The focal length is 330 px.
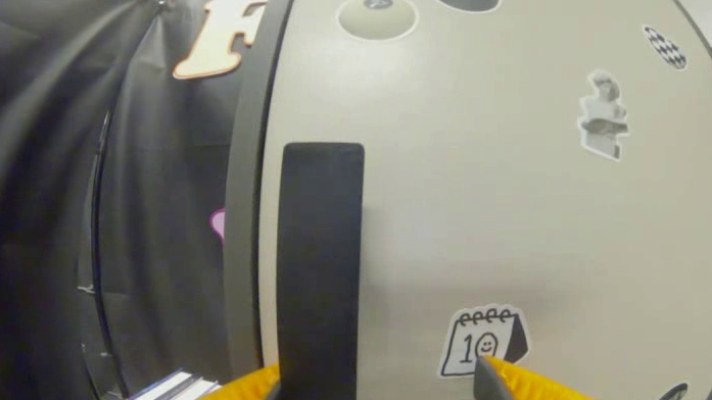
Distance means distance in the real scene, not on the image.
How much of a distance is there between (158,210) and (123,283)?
0.211m

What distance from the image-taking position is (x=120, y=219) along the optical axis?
0.590 metres

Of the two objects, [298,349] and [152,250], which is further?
[152,250]

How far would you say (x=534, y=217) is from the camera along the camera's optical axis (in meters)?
0.144

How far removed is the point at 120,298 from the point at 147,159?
0.352 metres

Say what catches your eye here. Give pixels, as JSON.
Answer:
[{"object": "white cabinet", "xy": [505, 189]}, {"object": "small striped box", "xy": [171, 393]}]

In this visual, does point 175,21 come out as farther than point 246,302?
Yes

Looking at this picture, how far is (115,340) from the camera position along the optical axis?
57.2 centimetres

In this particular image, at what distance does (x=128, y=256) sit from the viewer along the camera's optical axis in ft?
1.924

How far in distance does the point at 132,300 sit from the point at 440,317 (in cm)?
71.5

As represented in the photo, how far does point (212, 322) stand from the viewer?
0.566 metres

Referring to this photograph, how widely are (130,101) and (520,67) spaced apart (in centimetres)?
80.3

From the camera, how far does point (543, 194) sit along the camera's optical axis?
146 millimetres

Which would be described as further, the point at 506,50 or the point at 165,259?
the point at 165,259

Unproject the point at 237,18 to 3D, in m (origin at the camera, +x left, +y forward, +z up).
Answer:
(0.273, 0.610, 0.469)

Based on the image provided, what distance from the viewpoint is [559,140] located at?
15.1 centimetres

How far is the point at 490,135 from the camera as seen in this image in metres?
0.153

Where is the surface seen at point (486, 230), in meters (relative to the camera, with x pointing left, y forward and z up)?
(-0.060, 0.145, -0.015)
